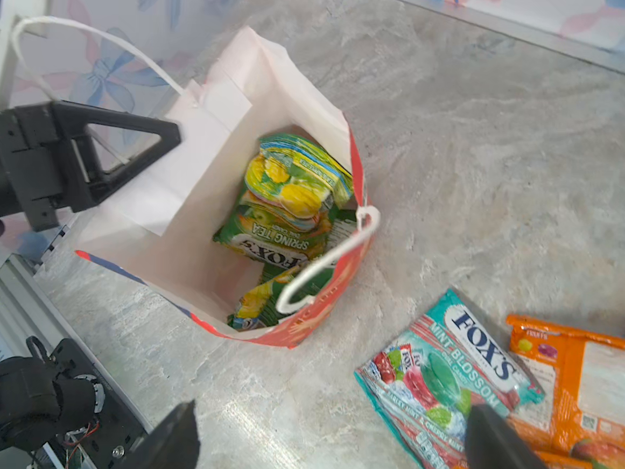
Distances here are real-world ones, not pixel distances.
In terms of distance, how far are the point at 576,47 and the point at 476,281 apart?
1.125ft

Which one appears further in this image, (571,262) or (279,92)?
(571,262)

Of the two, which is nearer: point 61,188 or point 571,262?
point 61,188

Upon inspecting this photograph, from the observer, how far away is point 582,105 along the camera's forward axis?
44.7 centimetres

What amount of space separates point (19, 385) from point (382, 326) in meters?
0.418

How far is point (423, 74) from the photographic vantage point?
0.528 m

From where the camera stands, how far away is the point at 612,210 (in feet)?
1.332

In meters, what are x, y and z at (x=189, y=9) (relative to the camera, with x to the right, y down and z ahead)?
(-0.237, -0.413, 0.705)

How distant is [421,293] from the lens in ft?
1.468

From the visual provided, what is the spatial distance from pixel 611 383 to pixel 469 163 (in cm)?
27.0

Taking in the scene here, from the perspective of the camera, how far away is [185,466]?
0.089 m

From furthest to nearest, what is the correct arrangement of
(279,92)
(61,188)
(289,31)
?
(289,31)
(279,92)
(61,188)

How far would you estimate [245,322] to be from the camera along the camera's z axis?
34.7 centimetres

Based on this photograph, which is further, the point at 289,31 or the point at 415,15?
the point at 289,31

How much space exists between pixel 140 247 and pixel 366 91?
395 millimetres

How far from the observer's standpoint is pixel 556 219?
421mm

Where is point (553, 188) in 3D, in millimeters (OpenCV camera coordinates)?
(300, -54, 432)

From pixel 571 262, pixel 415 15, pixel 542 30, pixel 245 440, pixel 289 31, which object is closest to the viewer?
pixel 571 262

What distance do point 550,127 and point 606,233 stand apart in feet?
0.469

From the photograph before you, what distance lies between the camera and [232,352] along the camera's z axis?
502 millimetres

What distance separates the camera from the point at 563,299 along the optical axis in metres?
0.399

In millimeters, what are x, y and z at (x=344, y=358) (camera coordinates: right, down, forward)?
(41, 143, 457)

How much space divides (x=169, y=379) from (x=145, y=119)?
36.8 centimetres
